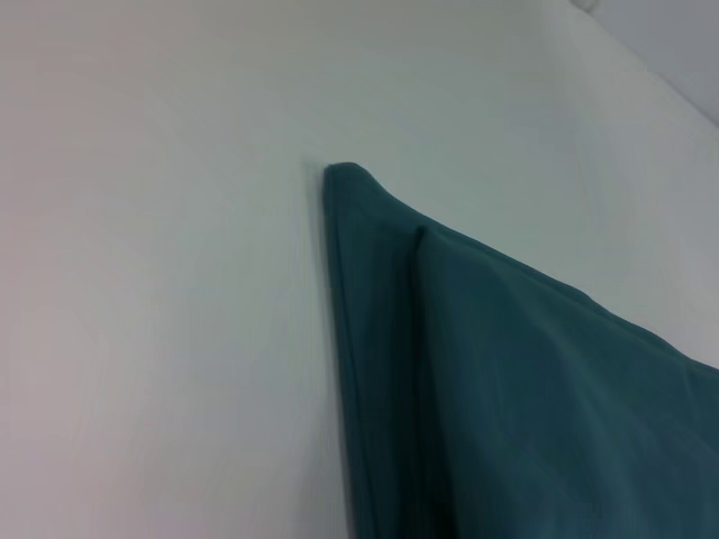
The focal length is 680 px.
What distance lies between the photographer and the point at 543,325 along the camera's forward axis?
361mm

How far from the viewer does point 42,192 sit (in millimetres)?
212

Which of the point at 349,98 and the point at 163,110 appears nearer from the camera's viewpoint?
the point at 163,110

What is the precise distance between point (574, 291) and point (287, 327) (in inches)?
9.23

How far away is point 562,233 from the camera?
0.458 metres

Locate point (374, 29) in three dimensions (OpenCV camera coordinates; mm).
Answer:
(15, -162, 455)

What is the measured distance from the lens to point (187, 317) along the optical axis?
0.722 feet

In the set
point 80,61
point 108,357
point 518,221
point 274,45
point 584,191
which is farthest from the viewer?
point 584,191

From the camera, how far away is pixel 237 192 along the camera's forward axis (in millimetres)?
271

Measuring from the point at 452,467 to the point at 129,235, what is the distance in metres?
0.144

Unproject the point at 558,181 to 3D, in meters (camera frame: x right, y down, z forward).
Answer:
(0.154, -0.069, 0.512)

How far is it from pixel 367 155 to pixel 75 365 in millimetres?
205

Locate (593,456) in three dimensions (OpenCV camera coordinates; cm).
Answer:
(10.9, 8.2, 31.2)

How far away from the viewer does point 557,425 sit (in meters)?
0.308

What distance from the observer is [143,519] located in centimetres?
17.6

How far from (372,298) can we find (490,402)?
6.5 centimetres

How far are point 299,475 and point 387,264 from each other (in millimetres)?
121

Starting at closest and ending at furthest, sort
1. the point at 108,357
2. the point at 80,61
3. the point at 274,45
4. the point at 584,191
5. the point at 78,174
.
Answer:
1. the point at 108,357
2. the point at 78,174
3. the point at 80,61
4. the point at 274,45
5. the point at 584,191

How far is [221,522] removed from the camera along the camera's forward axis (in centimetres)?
19.0

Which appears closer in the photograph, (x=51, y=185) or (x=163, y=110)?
(x=51, y=185)

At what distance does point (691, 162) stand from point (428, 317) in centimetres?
69.5

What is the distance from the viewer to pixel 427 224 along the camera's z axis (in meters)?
0.346
